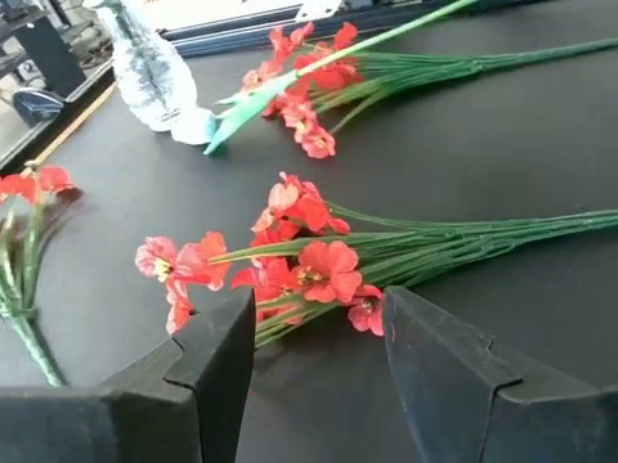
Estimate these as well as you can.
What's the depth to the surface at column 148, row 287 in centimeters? 28.7cm
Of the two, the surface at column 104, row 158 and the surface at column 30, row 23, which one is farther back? The surface at column 30, row 23
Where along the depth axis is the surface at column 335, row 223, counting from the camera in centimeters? 22.6cm
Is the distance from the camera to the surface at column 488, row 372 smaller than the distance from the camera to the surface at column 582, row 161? Yes
